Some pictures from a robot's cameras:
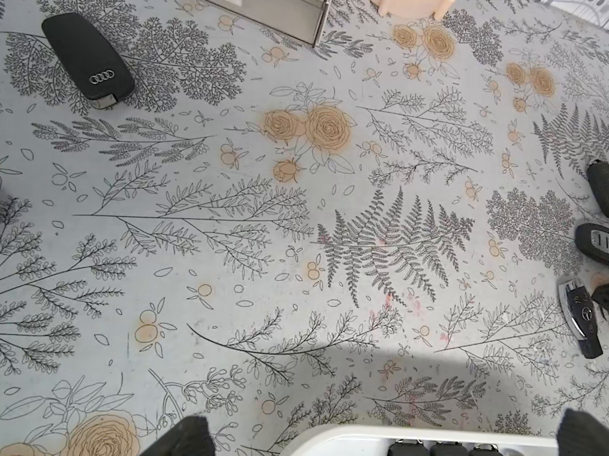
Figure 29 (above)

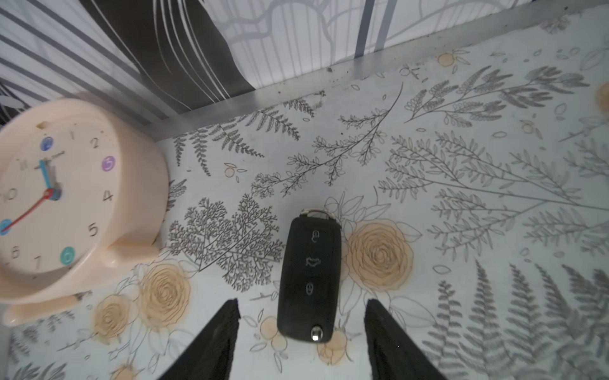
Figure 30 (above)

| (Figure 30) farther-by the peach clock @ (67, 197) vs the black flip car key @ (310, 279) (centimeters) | 2.2 |
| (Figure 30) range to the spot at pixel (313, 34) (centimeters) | 16.1 |
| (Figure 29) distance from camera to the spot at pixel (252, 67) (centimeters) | 32.9 |
